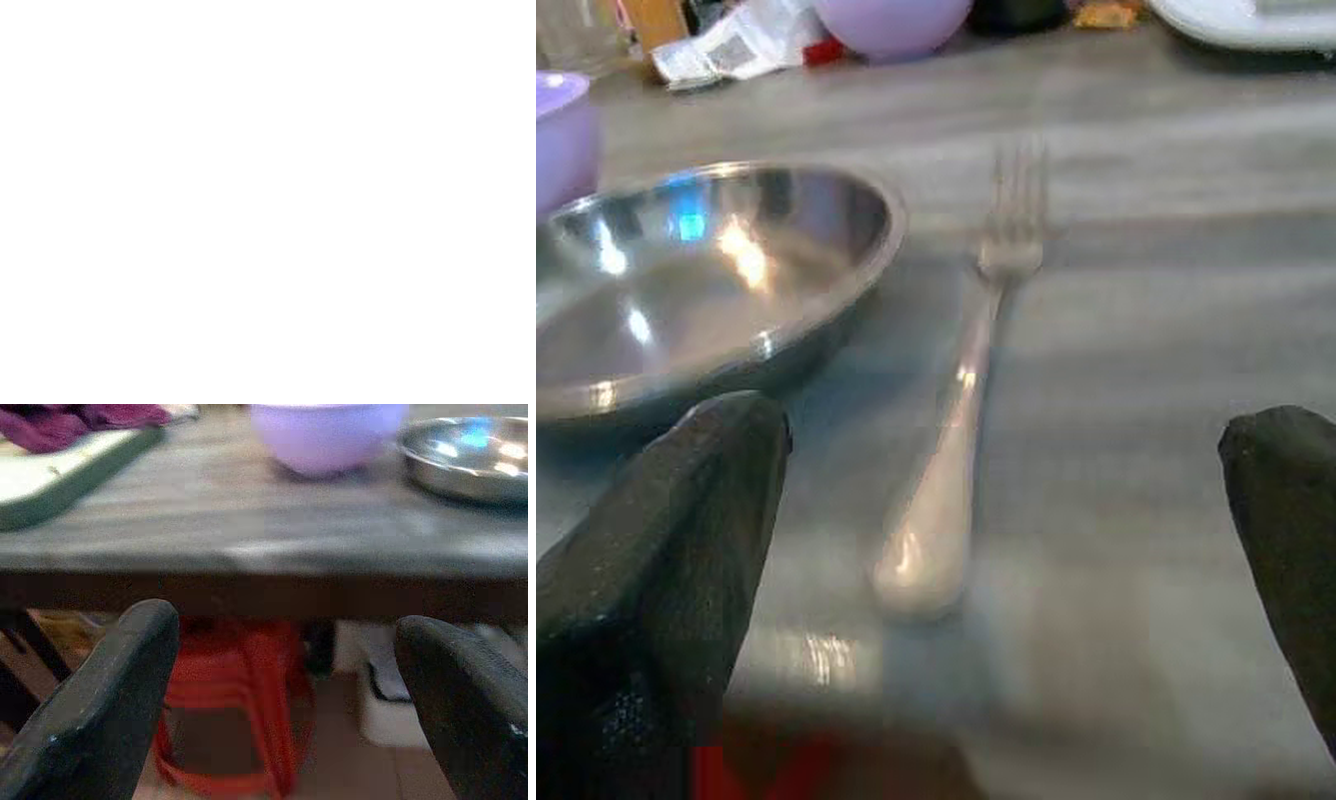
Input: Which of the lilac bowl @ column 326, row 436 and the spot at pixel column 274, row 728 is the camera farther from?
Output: The spot at pixel column 274, row 728, it's more distant.
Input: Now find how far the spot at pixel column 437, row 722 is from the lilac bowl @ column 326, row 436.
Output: ~22.7 cm
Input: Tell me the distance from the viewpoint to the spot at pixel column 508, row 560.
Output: 19.9 cm.
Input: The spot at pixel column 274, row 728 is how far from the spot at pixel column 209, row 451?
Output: It comes to 47.3 cm.
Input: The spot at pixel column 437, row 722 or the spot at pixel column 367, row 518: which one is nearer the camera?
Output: It's the spot at pixel column 437, row 722.
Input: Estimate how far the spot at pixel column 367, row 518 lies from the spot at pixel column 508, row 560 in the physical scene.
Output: Just about 9.3 cm.
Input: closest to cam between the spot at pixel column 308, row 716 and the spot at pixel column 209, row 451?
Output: The spot at pixel column 209, row 451 is closer.
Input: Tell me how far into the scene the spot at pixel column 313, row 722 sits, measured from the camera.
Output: I'd estimate 92.0 cm.
